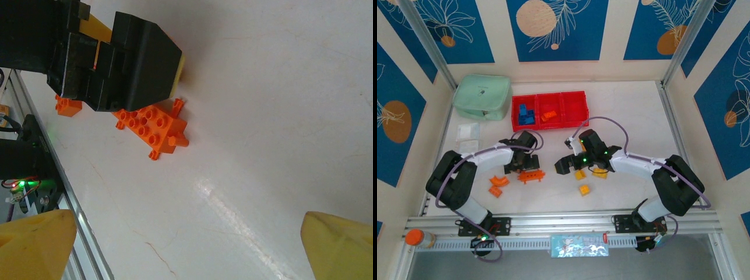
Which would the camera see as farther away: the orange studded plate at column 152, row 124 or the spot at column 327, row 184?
the orange studded plate at column 152, row 124
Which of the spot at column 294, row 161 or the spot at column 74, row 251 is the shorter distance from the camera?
the spot at column 294, row 161
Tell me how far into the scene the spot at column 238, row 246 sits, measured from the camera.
0.158 m
